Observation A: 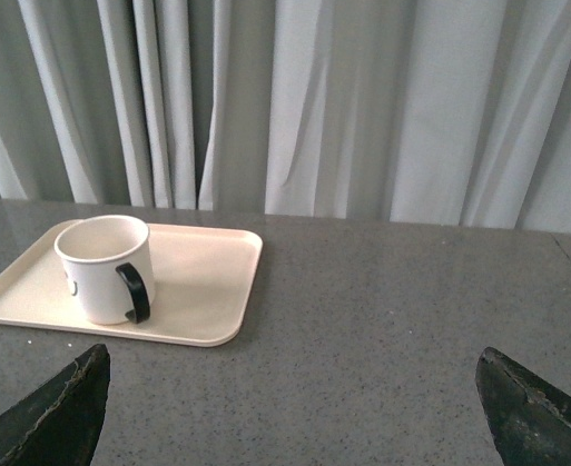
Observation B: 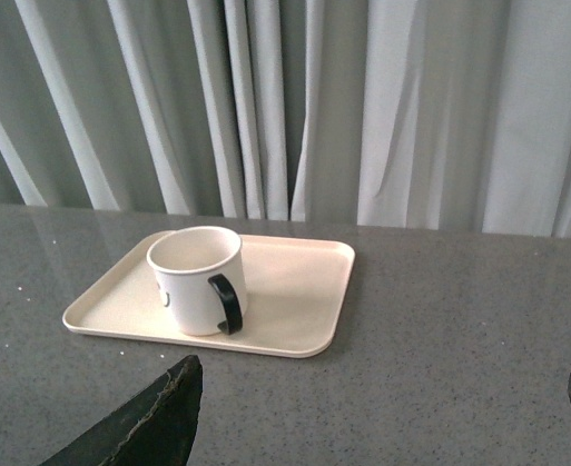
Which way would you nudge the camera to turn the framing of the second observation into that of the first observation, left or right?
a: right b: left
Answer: a: right
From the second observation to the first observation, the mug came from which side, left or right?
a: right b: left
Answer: a: right
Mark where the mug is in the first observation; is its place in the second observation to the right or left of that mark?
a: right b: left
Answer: a: right
